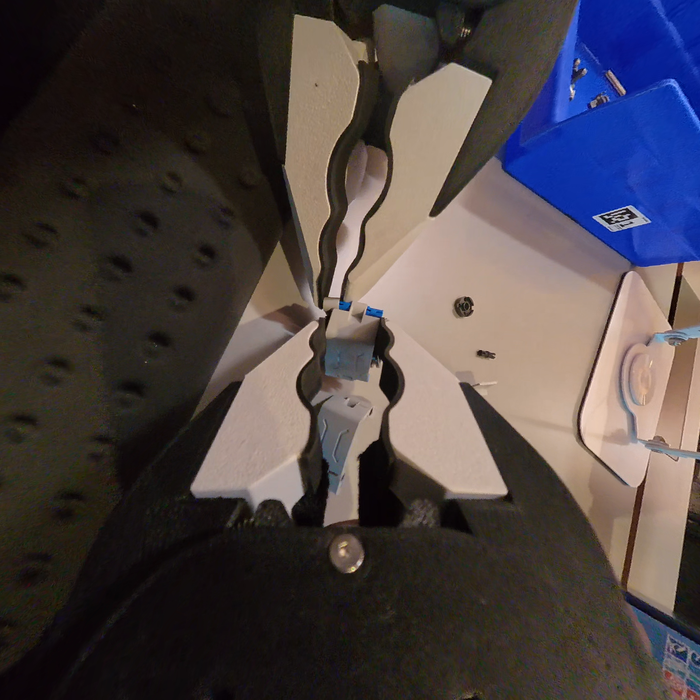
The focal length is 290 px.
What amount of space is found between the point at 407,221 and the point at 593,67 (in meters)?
0.401

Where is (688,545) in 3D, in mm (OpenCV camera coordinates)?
(1124, 649, 974)

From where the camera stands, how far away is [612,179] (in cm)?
23.3

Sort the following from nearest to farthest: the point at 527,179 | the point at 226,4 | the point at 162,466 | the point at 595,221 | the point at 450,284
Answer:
the point at 162,466, the point at 226,4, the point at 450,284, the point at 527,179, the point at 595,221

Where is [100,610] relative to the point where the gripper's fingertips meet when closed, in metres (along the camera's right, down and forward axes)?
(-0.039, 0.055, -0.107)

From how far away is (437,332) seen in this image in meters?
0.218

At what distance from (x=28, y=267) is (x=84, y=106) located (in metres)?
0.065

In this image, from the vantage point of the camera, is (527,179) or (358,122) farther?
(527,179)

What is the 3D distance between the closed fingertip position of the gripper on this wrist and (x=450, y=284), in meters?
0.111

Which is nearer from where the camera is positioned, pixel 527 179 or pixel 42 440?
pixel 42 440

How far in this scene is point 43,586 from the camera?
105 millimetres

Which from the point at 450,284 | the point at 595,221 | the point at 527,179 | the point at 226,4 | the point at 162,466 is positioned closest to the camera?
the point at 162,466

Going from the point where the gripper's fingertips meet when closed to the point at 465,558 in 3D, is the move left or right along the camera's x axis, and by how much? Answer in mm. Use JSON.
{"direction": "right", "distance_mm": 19}

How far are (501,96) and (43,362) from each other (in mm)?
176

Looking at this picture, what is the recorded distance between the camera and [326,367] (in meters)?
0.160

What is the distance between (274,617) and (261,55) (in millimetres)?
148

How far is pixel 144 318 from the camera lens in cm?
12.0

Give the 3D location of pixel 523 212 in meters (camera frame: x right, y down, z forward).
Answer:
(0.156, -0.124, 0.265)

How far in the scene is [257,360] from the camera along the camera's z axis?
0.159m

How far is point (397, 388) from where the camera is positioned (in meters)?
0.094

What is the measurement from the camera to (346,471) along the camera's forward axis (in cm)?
18.4

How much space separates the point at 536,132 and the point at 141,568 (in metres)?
0.295

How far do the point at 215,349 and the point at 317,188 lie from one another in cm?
8.4

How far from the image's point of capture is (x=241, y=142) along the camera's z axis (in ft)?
0.449

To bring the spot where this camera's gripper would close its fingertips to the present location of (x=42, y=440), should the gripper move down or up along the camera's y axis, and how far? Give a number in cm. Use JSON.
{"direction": "down", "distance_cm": 4.7}

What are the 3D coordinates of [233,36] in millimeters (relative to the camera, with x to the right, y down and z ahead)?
(-54, -144, 135)

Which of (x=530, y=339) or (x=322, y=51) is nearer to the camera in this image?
(x=322, y=51)
